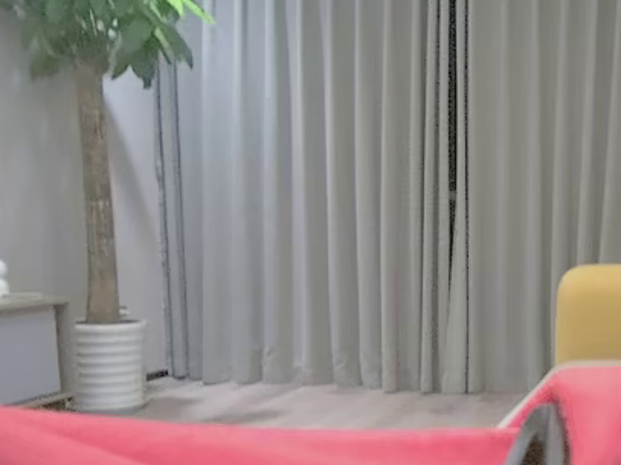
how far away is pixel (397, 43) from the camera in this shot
Roughly 369 cm
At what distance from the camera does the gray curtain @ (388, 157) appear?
Roughly 369 cm
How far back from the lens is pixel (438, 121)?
Roughly 360 cm
